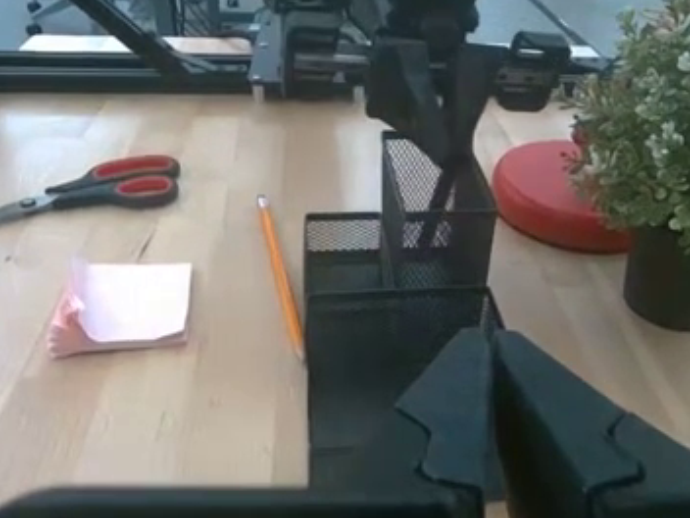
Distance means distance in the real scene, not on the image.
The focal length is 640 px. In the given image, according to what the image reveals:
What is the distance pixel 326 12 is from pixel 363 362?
1.399 ft

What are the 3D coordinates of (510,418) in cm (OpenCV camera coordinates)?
(2.4, 2.3, 8.8)

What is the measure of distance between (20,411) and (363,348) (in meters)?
0.184

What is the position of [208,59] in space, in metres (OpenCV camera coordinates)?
(-0.146, -0.220, 0.720)

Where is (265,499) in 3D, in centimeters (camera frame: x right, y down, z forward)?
(-0.4, 1.3, 3.4)

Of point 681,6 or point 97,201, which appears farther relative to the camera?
point 97,201

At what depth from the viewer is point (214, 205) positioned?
0.524 m

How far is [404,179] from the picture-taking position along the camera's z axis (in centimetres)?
40.9

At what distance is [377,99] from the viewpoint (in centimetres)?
39.7

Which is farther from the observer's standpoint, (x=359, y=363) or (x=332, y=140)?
(x=332, y=140)

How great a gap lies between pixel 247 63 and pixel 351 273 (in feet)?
1.234

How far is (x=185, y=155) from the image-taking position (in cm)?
59.2

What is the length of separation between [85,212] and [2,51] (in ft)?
1.057

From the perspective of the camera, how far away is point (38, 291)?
438mm

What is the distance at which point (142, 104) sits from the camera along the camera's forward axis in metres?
0.683

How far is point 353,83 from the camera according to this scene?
70.0 cm

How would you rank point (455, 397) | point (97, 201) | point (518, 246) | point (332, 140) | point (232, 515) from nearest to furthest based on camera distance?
1. point (232, 515)
2. point (455, 397)
3. point (518, 246)
4. point (97, 201)
5. point (332, 140)

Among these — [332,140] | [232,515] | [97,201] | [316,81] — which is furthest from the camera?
[316,81]

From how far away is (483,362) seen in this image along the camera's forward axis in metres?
0.093

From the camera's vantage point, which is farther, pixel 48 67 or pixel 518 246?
pixel 48 67

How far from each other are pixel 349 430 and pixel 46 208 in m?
0.318

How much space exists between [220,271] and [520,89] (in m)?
0.244

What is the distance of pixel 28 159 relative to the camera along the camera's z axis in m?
0.586
